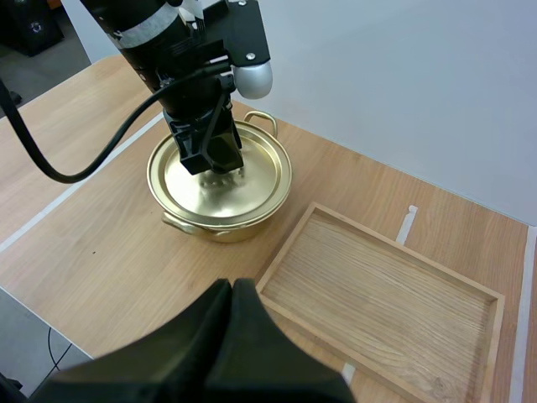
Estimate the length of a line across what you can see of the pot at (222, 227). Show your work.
Actual span ≈ 16.9 cm
Opposite edges: (156, 198), (291, 168)
Apparent span = √((291 - 156)² + (198 - 168)²) = 138 px
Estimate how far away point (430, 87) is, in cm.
40.2
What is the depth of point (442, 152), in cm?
45.7
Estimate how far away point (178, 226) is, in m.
0.342
